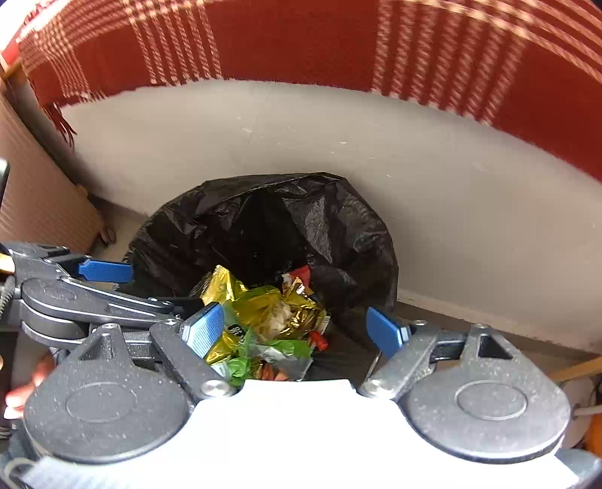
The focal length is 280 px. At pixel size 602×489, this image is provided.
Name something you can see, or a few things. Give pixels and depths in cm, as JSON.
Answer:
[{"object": "red checked blanket", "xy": [339, 41], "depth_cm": 14.0}, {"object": "black bag", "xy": [339, 226], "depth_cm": 27.8}]

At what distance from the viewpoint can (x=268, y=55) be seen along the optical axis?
16.4 cm

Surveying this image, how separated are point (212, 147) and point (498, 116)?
33.4 cm

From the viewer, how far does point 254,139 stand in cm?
31.5

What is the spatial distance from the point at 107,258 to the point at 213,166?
0.601m

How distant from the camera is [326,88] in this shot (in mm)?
223

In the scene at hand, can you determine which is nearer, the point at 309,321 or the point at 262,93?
the point at 262,93

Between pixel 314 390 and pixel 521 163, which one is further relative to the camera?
pixel 521 163

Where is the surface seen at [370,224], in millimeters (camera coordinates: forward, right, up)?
(259, 68, 14)

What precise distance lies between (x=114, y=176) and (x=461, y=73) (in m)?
0.713

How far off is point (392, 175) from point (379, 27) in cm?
17.4

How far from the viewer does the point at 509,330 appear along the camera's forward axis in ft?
1.500

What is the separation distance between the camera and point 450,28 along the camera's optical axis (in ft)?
0.337

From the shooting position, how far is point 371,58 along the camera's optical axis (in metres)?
0.143

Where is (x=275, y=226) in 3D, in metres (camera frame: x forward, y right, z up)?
(0.343, -0.028, 0.016)

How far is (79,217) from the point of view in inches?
24.36

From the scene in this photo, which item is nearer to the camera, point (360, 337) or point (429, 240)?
point (360, 337)

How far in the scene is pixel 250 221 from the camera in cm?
32.9
